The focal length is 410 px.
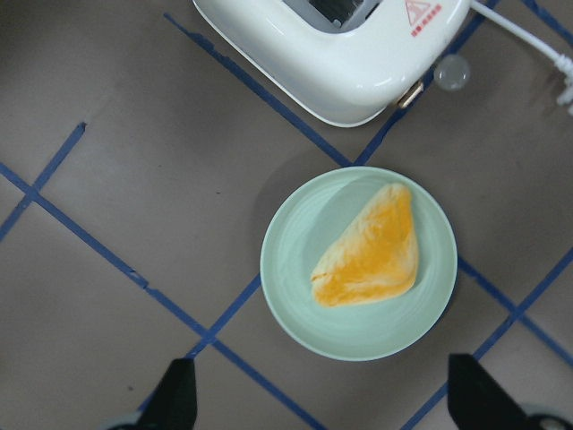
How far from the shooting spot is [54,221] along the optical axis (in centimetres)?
44.3

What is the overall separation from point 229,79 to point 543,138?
1.081ft

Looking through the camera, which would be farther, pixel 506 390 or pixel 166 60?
pixel 506 390

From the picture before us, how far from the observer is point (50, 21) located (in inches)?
16.58

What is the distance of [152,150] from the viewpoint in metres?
0.43

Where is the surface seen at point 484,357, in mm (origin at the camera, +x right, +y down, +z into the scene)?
(211, 159, 452)

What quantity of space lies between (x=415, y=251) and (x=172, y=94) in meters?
0.29

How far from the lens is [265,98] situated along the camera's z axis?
1.398 feet

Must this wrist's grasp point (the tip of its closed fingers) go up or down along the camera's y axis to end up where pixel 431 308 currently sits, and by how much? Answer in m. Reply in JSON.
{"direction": "down", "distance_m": 0.041}

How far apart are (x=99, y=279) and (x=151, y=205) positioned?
10.0 cm

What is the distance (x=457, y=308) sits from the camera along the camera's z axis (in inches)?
17.58

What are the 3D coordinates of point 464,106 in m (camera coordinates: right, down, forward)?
(0.176, -0.109, 0.424)

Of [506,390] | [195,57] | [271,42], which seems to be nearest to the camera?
[271,42]

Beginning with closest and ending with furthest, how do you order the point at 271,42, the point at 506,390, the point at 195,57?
1. the point at 271,42
2. the point at 195,57
3. the point at 506,390

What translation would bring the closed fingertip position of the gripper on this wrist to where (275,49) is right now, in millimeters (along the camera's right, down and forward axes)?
(-22, -173, 129)

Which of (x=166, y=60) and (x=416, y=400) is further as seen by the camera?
(x=416, y=400)

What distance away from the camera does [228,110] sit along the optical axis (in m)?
0.43

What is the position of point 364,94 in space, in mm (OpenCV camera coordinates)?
(49, -79, 278)

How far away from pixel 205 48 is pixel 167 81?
0.05 metres

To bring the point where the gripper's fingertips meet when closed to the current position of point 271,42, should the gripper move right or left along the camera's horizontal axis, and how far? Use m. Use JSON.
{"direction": "left", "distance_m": 0.025}

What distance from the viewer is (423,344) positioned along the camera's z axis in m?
0.45

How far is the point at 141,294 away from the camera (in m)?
0.45

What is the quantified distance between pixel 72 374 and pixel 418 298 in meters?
0.39

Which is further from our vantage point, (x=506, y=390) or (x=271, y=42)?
(x=506, y=390)

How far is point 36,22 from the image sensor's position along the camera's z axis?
422 mm

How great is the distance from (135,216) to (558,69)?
463 mm

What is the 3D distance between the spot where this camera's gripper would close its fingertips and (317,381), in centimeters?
32.4
